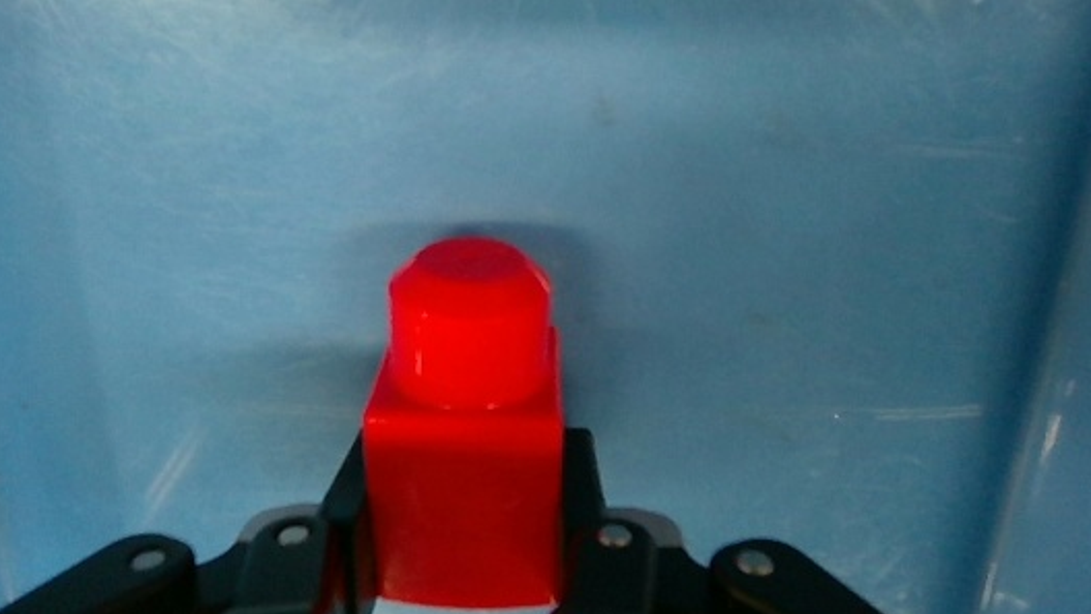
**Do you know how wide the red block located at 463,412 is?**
3.1 cm.

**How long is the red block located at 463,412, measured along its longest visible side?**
6.1 cm.

